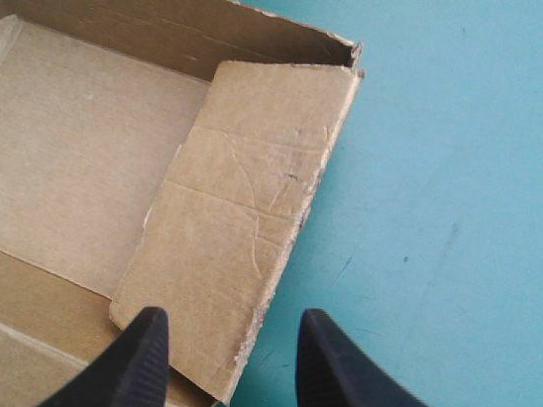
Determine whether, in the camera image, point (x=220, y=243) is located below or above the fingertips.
above
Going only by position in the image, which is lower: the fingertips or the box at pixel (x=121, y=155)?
the fingertips
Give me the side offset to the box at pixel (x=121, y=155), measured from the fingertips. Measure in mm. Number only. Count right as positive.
-80
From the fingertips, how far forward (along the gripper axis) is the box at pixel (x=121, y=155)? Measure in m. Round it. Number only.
0.25
